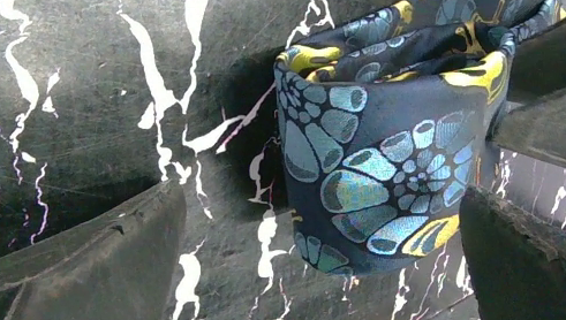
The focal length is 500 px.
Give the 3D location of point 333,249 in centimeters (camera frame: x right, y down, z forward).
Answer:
(1.6, 2.8, 15.7)

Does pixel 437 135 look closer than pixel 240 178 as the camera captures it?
Yes

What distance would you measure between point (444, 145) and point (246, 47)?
69 mm

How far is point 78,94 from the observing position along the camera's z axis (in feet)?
0.434

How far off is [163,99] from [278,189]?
5.9 centimetres

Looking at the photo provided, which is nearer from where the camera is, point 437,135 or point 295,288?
point 437,135

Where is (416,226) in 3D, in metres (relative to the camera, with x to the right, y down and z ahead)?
(0.042, 0.020, 0.153)

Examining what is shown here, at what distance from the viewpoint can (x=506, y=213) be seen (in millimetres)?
109

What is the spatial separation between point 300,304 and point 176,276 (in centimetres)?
6.7

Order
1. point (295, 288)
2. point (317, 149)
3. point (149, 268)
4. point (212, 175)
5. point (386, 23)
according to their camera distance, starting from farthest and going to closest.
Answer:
point (295, 288), point (386, 23), point (212, 175), point (317, 149), point (149, 268)

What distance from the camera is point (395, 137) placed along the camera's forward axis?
0.453 ft

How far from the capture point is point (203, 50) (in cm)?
15.0

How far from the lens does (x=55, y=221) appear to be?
0.139 m

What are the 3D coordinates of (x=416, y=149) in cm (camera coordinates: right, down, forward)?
(3.9, -0.3, 14.1)

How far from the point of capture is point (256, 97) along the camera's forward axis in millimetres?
168

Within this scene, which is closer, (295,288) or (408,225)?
(408,225)

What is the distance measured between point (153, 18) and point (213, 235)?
0.075 m

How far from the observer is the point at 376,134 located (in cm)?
13.7

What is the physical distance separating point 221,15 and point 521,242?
0.341ft

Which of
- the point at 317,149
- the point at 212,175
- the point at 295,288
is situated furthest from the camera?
the point at 295,288

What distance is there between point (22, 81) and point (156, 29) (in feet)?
0.118

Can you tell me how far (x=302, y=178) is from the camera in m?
0.152

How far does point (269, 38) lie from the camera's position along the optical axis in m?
0.164
